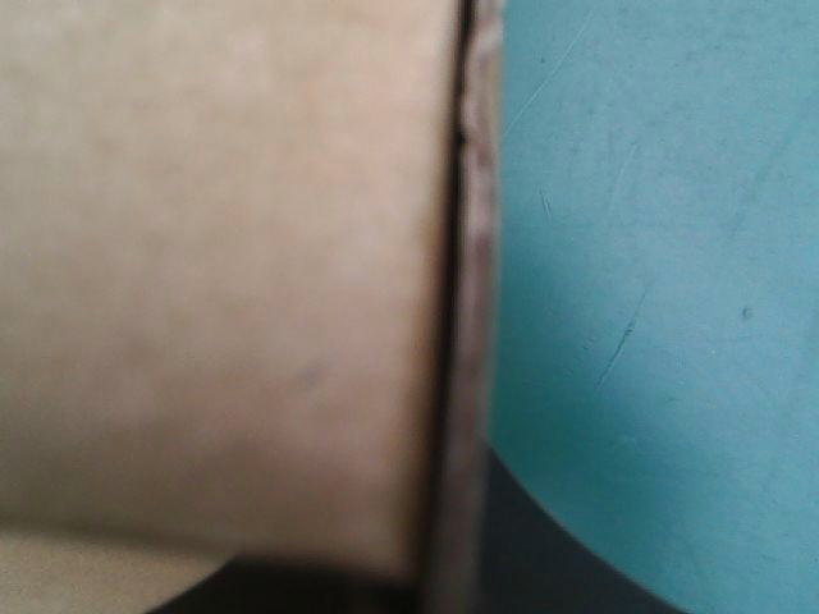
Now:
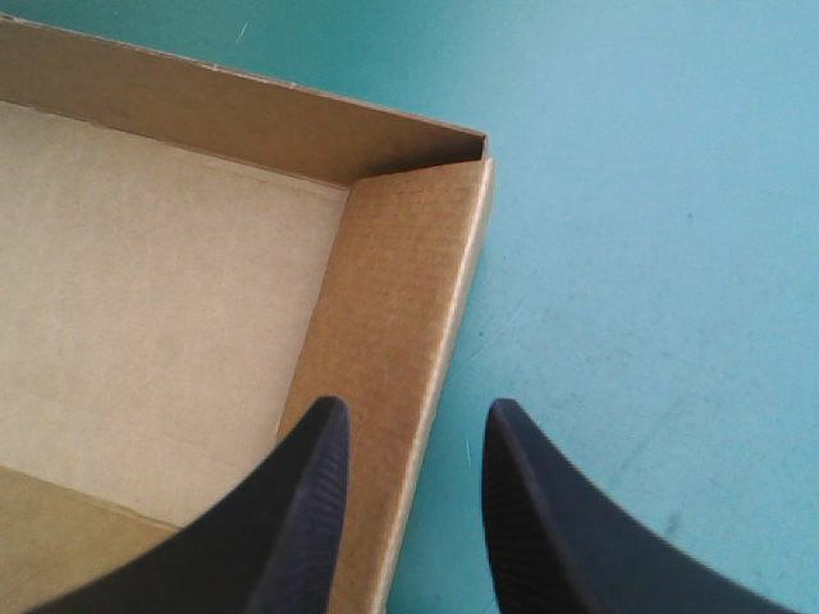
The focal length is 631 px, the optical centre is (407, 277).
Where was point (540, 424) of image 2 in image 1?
[635, 150]
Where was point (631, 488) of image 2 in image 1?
[775, 203]
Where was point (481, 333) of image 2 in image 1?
[542, 59]
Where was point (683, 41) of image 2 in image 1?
out of view
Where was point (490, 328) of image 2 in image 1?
[553, 50]
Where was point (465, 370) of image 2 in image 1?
[528, 108]
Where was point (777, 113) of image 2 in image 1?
out of view
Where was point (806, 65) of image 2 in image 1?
out of view
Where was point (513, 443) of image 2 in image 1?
on the gripper
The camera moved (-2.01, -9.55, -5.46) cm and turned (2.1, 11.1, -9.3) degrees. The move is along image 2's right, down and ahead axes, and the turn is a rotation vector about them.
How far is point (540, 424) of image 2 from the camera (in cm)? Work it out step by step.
Match in image 1: (635, 150)
Lens distortion: small
With the camera's turn undone = (635, 150) rotated by (-2.1, -11.1, 9.3) degrees = (518, 206)
Parallax in y = 206 − 424 = -218 px
Pixels from centre = 206 − 277 = -71 px
Depth = (focal length × move down − pixels from centre × move ahead) ÷ parallax = (631 × (-9.55) − (-71) × (-5.46)) ÷ (-218) = (-6026.05 − 387.66) ÷ (-218) = -6413.71 ÷ (-218) = 29.4 cm
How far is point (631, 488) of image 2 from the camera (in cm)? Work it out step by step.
Match in image 1: (775, 203)
Lens distortion: small
With the camera's turn undone = (775, 203) rotated by (-2.1, -11.1, 9.3) degrees = (631, 277)
Parallax in y = 277 − 488 = -211 px
Pixels from centre = 277 − 277 = 0 px
Depth = (focal length × move down − pixels from centre × move ahead) ÷ parallax = (631 × (-9.55) − 0 × (-5.46)) ÷ (-211) = (-6026.05 − 0) ÷ (-211) = -6026.05 ÷ (-211) = 28.6 cm
